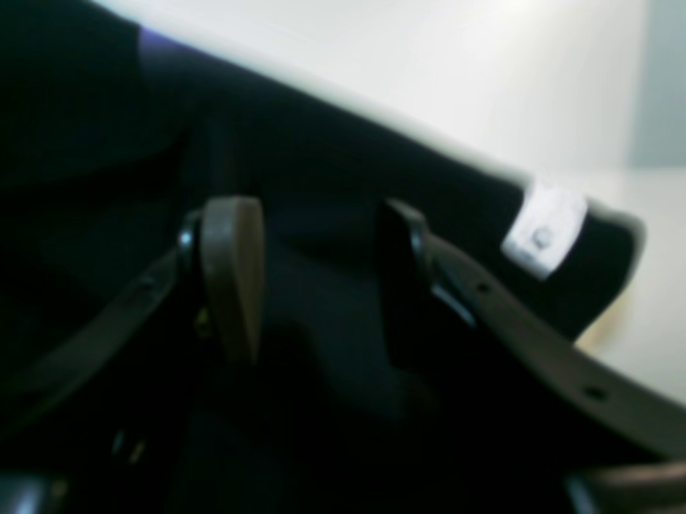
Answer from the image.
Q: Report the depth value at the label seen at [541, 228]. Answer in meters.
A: 0.20
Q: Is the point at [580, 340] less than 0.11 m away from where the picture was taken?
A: no
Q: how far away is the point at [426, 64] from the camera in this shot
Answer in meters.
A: 0.23
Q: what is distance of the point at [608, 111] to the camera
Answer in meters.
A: 0.27
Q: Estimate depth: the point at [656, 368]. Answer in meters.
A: 0.23
